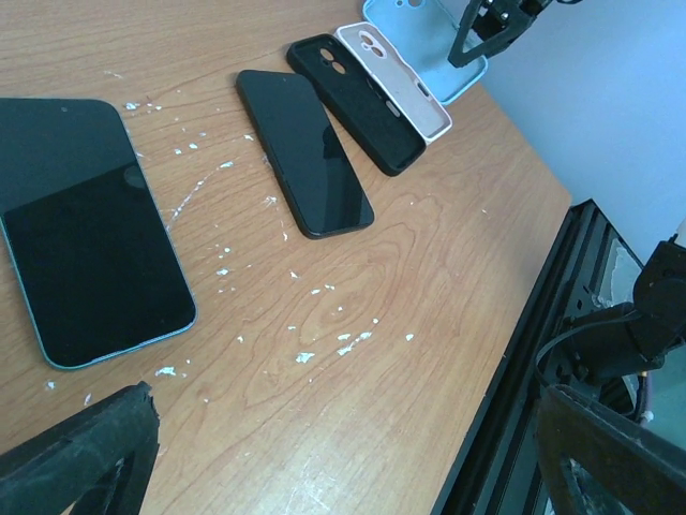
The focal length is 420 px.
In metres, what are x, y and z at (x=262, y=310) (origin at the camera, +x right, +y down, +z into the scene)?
(-0.047, 0.032, 0.255)

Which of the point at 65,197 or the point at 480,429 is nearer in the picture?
the point at 65,197

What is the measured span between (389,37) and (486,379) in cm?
40.1

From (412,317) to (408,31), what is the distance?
1.191ft

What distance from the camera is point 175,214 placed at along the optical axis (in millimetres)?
251

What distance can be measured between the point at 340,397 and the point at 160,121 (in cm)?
21.1

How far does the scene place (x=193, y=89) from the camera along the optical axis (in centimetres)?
30.0

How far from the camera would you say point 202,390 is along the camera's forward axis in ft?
0.710

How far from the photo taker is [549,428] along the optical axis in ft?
0.288

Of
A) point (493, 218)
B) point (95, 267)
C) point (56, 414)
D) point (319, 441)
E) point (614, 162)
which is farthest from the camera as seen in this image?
point (614, 162)

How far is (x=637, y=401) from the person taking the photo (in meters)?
0.429

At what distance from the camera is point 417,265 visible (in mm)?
353

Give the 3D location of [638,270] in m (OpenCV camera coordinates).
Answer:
(0.437, 0.018, 0.607)

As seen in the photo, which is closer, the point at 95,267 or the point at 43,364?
the point at 43,364

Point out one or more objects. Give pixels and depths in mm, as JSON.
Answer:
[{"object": "black frame rail", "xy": [536, 355], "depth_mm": 371}]

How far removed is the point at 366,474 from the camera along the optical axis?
0.247m

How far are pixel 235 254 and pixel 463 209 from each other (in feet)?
0.853

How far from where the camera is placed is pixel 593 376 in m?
0.387
